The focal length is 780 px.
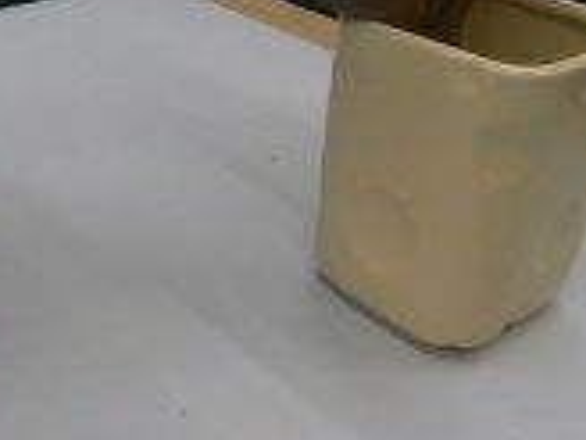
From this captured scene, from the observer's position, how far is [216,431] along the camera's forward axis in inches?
9.50

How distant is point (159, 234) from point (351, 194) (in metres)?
0.10

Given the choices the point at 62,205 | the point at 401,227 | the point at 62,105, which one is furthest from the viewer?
the point at 62,105

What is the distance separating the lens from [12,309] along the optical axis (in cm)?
28.5

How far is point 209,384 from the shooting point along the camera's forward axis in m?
0.26

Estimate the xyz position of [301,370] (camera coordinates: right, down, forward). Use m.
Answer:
(0.003, 0.053, 0.269)

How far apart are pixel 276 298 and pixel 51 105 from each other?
209 millimetres

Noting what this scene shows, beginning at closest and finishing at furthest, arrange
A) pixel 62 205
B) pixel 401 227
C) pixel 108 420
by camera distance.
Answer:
pixel 108 420
pixel 401 227
pixel 62 205

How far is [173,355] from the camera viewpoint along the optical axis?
0.886 feet

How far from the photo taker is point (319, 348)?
28.0 centimetres

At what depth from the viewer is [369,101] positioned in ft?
0.84

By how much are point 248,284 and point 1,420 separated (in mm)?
110

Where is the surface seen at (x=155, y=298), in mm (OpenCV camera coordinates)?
(-54, 31, 297)

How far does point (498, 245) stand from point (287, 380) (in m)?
0.08

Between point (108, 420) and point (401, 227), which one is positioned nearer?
point (108, 420)

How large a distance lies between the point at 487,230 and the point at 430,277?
0.085 feet

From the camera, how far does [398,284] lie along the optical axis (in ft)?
0.90

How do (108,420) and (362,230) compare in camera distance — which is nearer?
(108,420)

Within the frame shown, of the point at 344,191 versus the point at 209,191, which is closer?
the point at 344,191

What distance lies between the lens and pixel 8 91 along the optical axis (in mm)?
448

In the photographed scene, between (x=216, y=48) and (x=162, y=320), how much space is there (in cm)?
28.9

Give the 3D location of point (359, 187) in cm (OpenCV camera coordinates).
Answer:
(2.2, -1.1, 27.2)

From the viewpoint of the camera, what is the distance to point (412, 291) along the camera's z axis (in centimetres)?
27.0
